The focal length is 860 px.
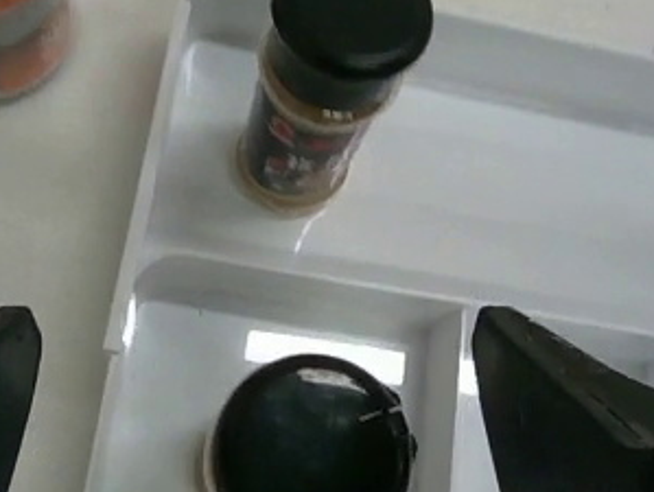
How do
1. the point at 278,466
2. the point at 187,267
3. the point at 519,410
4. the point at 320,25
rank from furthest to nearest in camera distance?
the point at 187,267, the point at 320,25, the point at 278,466, the point at 519,410

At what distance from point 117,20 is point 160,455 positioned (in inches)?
6.25

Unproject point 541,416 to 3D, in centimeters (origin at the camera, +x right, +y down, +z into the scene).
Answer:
(2.8, 2.3, 11.5)

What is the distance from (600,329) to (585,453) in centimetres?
18.4

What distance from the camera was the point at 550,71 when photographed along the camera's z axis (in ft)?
1.03

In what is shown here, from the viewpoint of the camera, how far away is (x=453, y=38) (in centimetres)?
30.3

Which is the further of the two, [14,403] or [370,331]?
[370,331]

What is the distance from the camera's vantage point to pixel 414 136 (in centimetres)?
32.0

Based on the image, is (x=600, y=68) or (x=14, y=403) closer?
(x=14, y=403)

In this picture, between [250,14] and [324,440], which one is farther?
[250,14]

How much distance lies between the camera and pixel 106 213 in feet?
0.95

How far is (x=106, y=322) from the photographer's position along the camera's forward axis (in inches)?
10.90

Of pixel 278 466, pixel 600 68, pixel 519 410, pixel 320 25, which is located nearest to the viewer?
pixel 519 410

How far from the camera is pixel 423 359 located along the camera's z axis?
0.955 ft

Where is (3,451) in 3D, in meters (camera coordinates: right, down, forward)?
(-0.051, 0.032, 0.132)

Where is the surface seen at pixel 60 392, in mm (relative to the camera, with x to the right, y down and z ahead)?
(-85, 47, 267)

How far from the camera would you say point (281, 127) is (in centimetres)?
24.4

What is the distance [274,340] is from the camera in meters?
0.28

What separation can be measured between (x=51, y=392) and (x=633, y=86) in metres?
0.23

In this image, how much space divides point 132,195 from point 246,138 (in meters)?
0.05

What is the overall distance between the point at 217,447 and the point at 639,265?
8.23 inches

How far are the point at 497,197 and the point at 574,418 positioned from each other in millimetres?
224

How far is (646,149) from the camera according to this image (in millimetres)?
340
